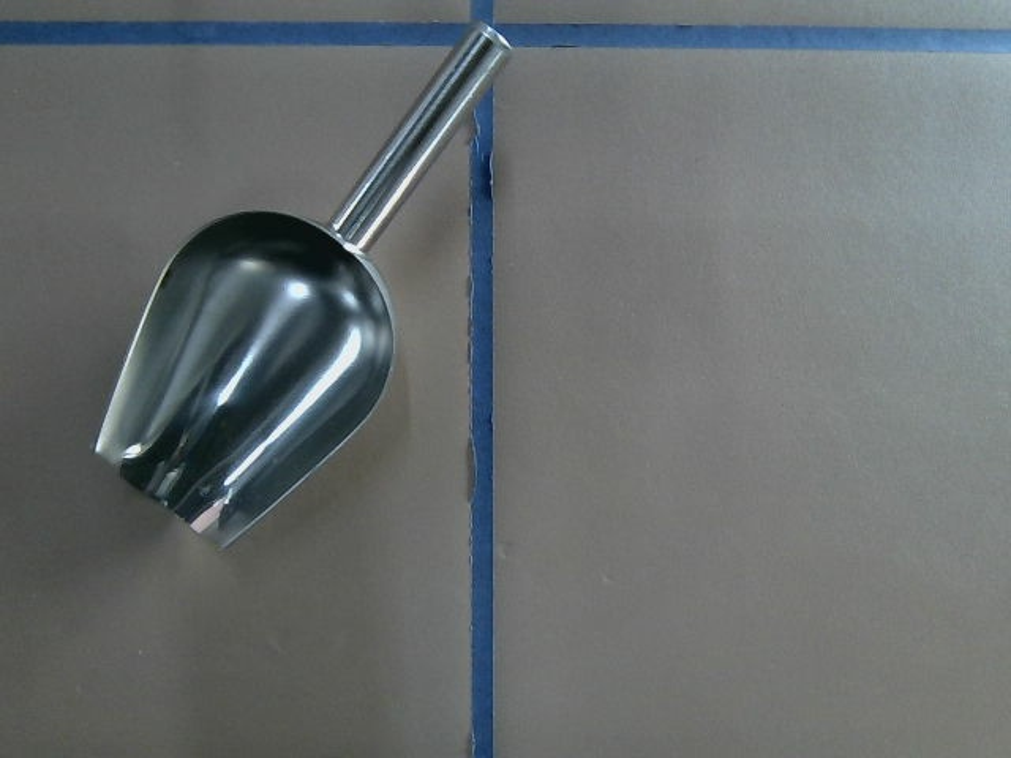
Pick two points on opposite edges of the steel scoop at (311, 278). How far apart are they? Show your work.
True size ~ 23.5 cm
Opposite edges: (154, 496), (493, 30)
Apparent size = sqrt((493 - 154)**2 + (496 - 30)**2) = 576 px
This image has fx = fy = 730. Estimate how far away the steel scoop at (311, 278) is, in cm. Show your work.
Depth = focal length * true size / apparent size = 730 * 23.5 / 576 = 29.8 cm
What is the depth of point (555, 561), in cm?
33.7
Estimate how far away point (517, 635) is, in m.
0.338
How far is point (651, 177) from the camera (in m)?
0.328
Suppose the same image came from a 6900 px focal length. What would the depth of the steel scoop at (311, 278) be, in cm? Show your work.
Depth = focal length * true size / apparent size = 6900 * 23.5 / 576 = 281.5 cm
